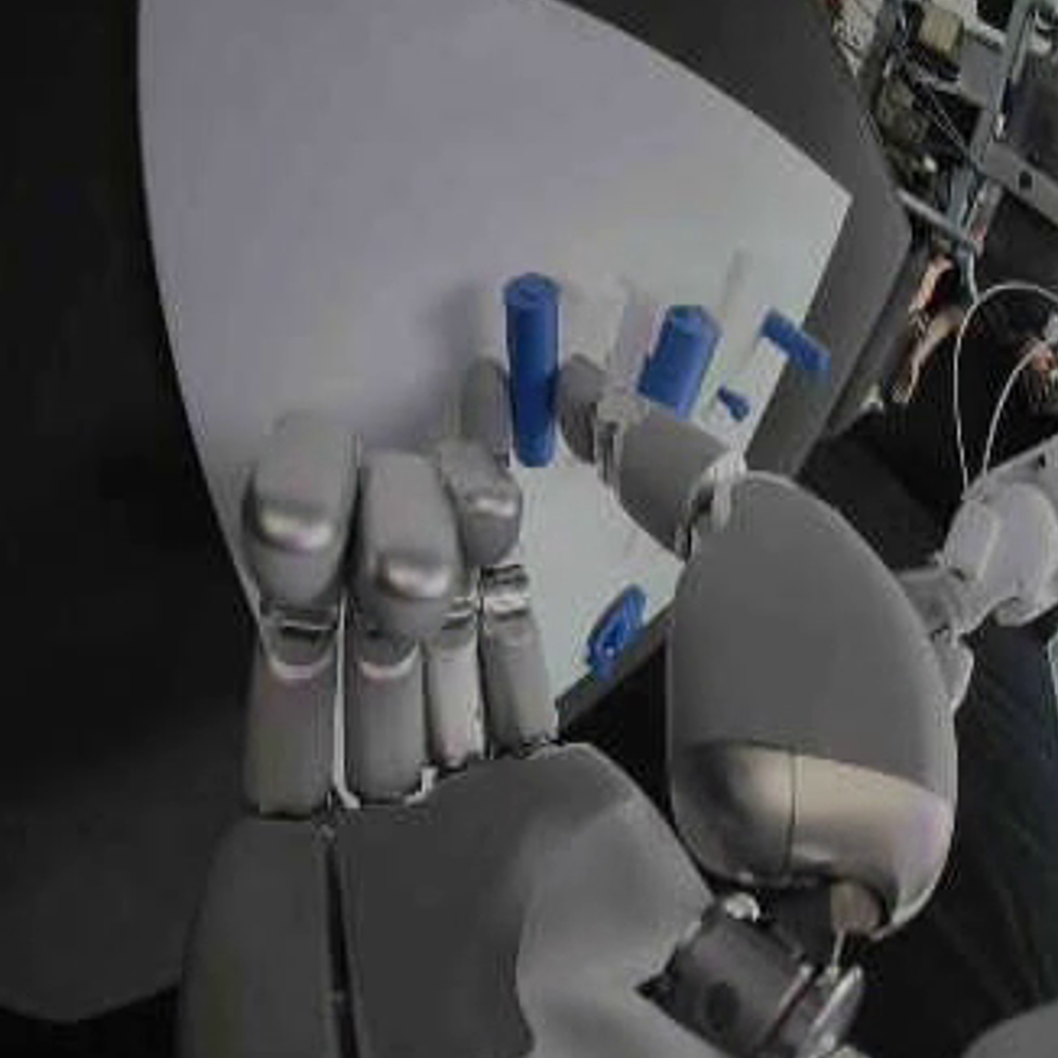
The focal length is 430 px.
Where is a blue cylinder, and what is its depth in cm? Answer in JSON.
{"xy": [530, 303], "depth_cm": 10.7}
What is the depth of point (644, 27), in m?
0.102
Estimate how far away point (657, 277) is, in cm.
16.7
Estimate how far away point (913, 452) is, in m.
2.052
